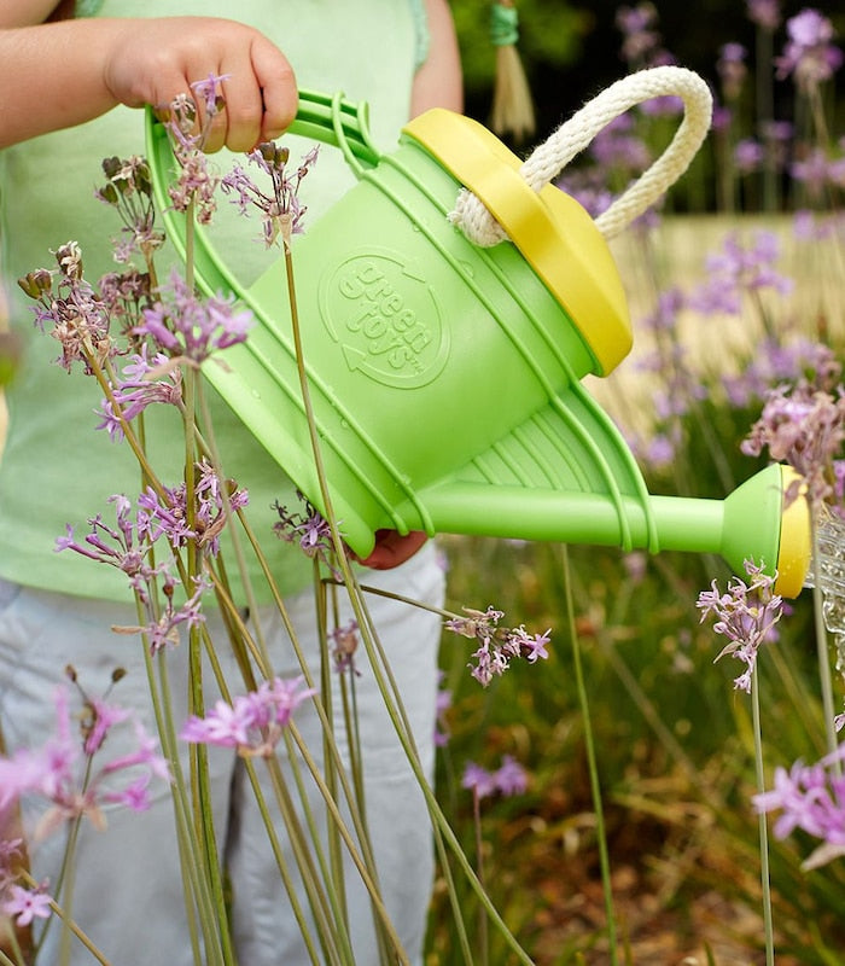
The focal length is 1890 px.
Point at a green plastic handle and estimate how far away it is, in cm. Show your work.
Location: (306, 124)
Endpoints: (165, 226), (368, 108)
Size in the image = √((368 − 165)² + (226 − 108)²) = 235 px
True size ≈ 7.9 cm
Distance = focal length × true size / size in the image = 1890 × 7.9 / 235 = 63.5 cm
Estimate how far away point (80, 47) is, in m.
0.627
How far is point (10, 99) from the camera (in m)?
0.639
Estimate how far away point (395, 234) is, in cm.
61.0
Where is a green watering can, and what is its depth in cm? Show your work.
Location: (471, 343)
Endpoints: (152, 121), (794, 594)
Size in the image = √((794 − 152)² + (594 − 121)²) = 797 px
True size ≈ 25.8 cm
Distance = focal length × true size / size in the image = 1890 × 25.8 / 797 = 61.2 cm
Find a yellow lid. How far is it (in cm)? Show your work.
Location: (538, 228)
Endpoints: (435, 108), (630, 347)
Size in the image = √((630 − 435)² + (347 − 108)²) = 308 px
True size ≈ 9.9 cm
Distance = focal length × true size / size in the image = 1890 × 9.9 / 308 = 60.8 cm
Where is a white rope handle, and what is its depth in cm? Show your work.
Location: (582, 139)
Endpoints: (461, 228), (710, 93)
Size in the image = √((710 − 461)² + (228 − 93)²) = 283 px
True size ≈ 9.0 cm
Distance = focal length × true size / size in the image = 1890 × 9.0 / 283 = 60.1 cm
